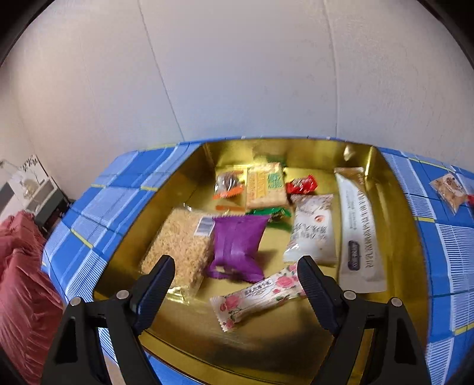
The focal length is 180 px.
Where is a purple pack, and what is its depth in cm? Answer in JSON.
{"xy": [237, 235], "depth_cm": 16.2}
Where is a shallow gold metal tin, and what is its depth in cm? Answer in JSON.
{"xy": [282, 345], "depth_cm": 11.3}
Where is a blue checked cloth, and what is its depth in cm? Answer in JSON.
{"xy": [107, 215], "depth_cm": 29.5}
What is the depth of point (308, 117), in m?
0.32
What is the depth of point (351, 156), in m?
0.21
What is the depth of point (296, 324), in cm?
12.3
